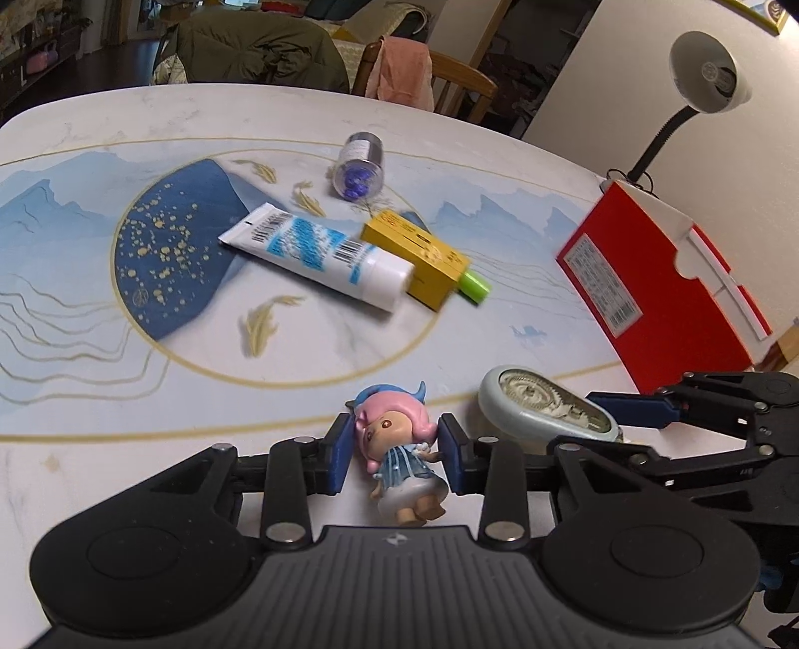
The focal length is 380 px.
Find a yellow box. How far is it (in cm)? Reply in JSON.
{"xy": [420, 255], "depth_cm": 23.7}
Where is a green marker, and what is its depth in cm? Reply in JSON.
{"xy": [475, 287], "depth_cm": 26.8}
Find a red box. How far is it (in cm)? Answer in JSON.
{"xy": [659, 285], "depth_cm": 26.3}
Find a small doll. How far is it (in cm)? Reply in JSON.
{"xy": [395, 440], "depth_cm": 14.0}
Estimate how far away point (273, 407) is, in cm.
17.8
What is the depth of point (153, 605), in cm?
3.5
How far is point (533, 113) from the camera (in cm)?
267.2
